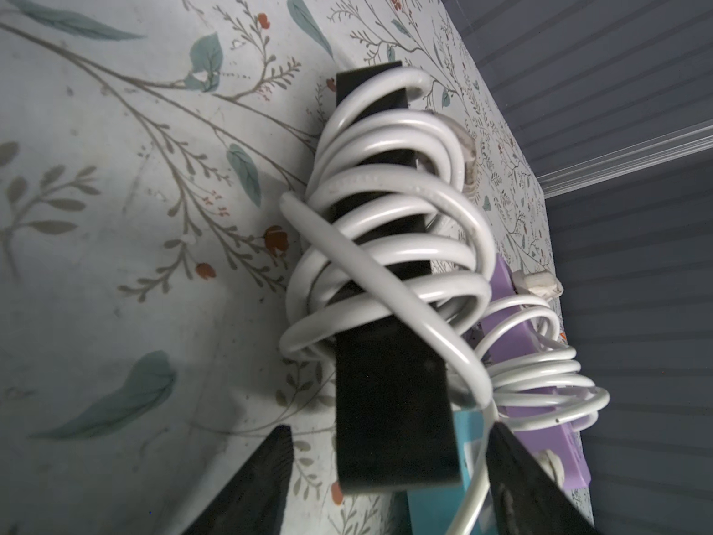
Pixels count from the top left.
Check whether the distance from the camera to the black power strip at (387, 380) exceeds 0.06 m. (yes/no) Yes.
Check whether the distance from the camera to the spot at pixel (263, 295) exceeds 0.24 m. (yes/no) No.
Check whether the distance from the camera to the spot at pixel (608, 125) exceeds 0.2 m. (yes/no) Yes.
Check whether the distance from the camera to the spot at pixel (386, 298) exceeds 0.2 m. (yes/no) No.
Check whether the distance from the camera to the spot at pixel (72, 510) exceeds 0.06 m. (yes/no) Yes.
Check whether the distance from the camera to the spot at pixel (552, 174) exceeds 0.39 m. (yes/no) Yes.
